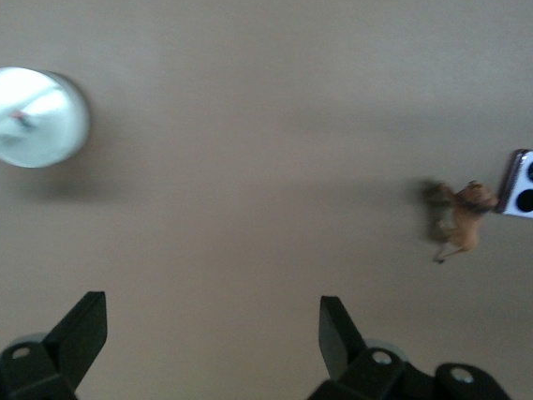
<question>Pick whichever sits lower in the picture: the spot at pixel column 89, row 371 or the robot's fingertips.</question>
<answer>the spot at pixel column 89, row 371</answer>
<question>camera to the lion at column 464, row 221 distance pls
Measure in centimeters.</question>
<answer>43.9 centimetres</answer>
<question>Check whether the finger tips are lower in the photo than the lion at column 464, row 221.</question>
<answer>yes</answer>
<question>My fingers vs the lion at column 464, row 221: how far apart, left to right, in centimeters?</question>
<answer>28.8 centimetres right</answer>
